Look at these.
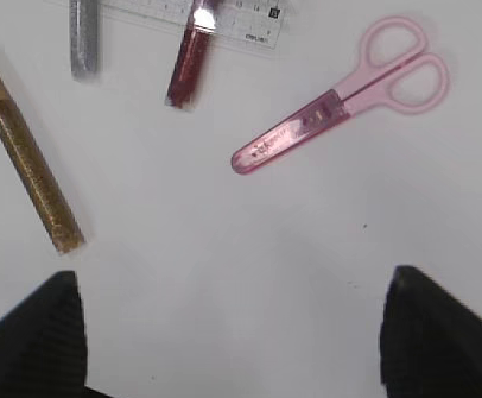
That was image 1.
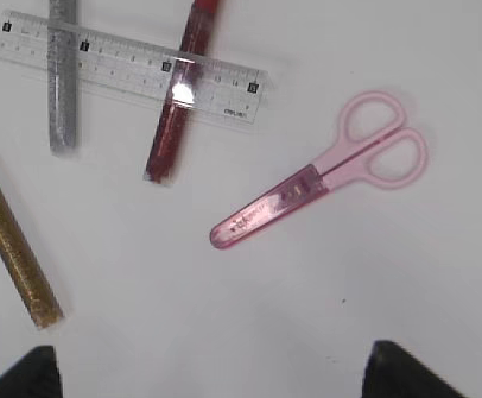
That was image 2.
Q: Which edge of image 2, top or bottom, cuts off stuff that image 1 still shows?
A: bottom
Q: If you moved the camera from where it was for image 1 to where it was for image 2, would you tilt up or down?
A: up
